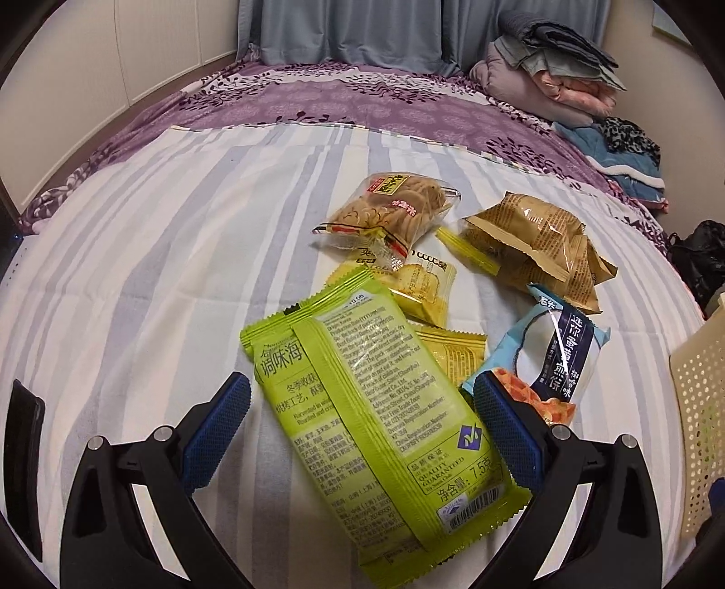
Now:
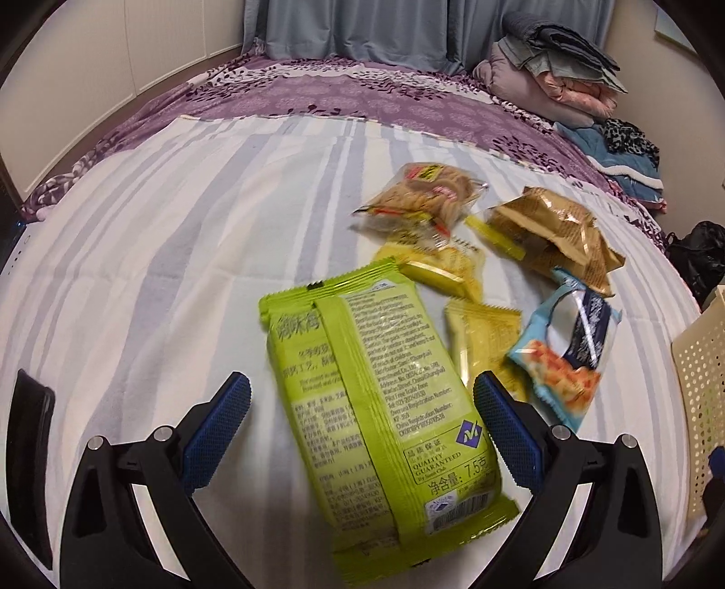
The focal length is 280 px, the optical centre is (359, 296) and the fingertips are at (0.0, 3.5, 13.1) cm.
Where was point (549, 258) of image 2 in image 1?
[529, 272]
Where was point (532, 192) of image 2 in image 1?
[507, 200]
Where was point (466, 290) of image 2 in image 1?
[426, 311]
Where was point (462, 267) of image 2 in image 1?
[424, 285]
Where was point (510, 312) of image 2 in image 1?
[474, 336]
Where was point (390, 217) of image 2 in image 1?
[348, 235]
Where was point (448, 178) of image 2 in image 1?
[412, 189]
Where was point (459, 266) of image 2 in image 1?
[421, 284]
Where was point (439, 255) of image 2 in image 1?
[397, 274]
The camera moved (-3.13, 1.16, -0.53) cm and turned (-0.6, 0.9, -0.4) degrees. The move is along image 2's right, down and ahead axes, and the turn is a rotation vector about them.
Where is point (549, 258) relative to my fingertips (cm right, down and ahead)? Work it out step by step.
Same point in image 1: (529, 272)
Lens distortion: too large to triangulate
Depth ≈ 18.5 cm
Right of the camera ≈ 15.3 cm
Down from the camera ≈ -3.1 cm
Offset = (right, down, depth) - fingertips = (15.3, -3.1, 18.5) - (0.0, 3.5, 13.1) = (15.3, -6.6, 5.4) cm
Between the fingers? no
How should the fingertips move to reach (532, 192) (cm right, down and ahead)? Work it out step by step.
Same point in image 1: (507, 200)
Lens distortion: too large to triangulate
Depth ≈ 17.0 cm
Right of the camera ≈ 13.0 cm
Down from the camera ≈ -7.9 cm
Offset = (right, down, depth) - fingertips = (13.0, -7.9, 17.0) - (0.0, 3.5, 13.1) = (13.0, -11.4, 3.9) cm
Between the fingers? no
